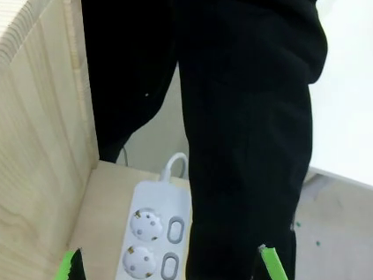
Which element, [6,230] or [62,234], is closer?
[6,230]

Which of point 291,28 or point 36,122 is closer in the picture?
point 36,122

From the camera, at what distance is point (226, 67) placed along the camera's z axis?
0.741 feet

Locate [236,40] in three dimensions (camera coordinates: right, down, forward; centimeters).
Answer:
(3.6, -7.1, 22.0)

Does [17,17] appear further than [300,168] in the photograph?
No

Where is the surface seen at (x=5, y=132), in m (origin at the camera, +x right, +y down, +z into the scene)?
(-0.093, -0.005, 0.148)

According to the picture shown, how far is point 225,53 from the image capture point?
0.736 ft

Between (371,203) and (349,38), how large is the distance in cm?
119.2

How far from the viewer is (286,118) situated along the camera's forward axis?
0.225 metres

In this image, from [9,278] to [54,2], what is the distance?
18.6 centimetres

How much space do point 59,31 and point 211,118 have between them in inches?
4.74

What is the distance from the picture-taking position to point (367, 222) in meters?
1.534

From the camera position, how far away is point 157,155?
147.3cm

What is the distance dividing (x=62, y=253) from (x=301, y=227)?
1.340 meters

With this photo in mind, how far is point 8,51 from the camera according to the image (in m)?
0.129

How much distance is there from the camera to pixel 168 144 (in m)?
1.511

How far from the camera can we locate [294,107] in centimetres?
22.8
